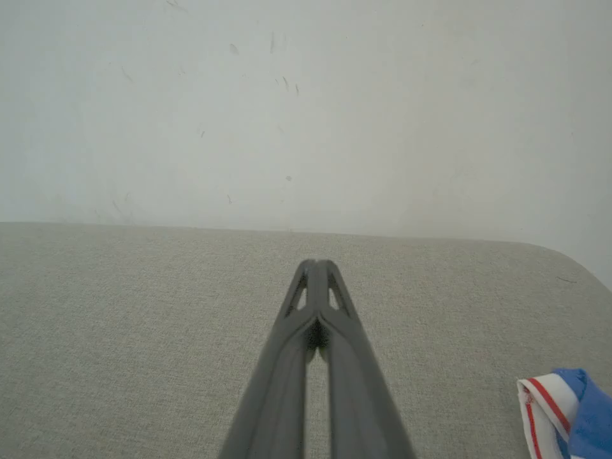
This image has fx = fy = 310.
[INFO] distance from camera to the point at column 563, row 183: 52 cm
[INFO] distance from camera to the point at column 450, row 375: 25 cm
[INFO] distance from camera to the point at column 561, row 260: 42 cm
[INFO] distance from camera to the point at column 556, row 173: 51 cm
